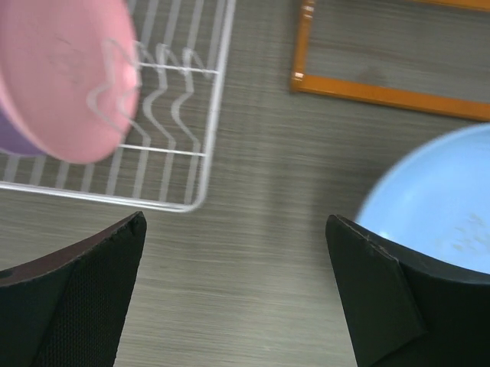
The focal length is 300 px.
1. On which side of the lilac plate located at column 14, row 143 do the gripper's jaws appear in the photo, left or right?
right
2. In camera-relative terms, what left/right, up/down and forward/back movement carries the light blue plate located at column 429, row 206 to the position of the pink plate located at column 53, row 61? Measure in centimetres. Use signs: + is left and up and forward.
(32.0, 12.8, 2.9)
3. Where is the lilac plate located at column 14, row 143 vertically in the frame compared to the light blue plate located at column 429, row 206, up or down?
up
